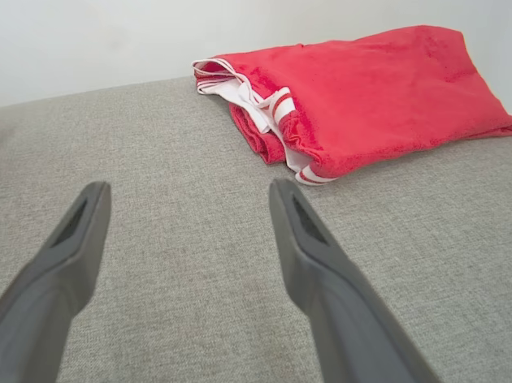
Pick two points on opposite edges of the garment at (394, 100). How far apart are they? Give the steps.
Physical span ≈ 19.7 cm
Edges: (236, 124), (487, 87)
Span in pixels = √((487 − 236)² + (124 − 87)²) = 254 px
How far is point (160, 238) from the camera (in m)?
0.22
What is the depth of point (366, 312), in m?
0.07
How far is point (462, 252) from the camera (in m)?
0.20
